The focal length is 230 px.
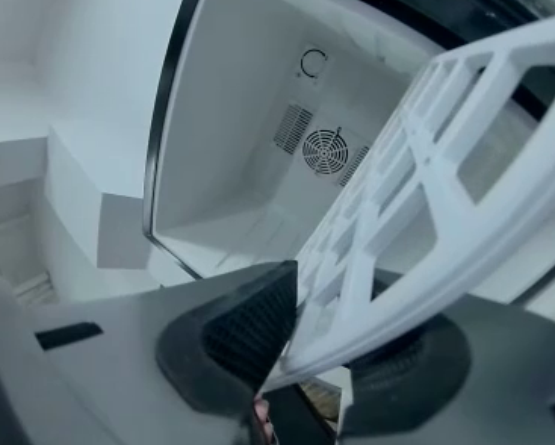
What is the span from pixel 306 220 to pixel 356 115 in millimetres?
236

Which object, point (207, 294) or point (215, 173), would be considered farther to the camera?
point (215, 173)

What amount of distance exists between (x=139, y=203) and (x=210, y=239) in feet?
1.772

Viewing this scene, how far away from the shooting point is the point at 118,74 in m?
0.610

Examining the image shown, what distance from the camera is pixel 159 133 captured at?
0.228m

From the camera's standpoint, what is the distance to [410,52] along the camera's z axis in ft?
0.370

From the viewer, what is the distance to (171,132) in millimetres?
229

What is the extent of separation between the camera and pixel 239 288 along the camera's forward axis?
8.9cm

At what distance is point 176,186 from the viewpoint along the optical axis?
12.25 inches

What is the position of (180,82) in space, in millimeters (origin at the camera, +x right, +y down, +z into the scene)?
(-99, -128, 187)

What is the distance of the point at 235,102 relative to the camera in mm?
276

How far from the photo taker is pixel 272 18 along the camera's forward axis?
0.642 feet

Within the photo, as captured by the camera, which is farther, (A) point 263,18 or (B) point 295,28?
(B) point 295,28

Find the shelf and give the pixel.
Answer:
(486,153)

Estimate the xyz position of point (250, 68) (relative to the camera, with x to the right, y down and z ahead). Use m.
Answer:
(-0.041, -0.190, 0.246)

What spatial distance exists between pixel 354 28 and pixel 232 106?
7.56 inches

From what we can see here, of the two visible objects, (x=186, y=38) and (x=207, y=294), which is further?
(x=186, y=38)

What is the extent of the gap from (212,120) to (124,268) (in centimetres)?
97.2
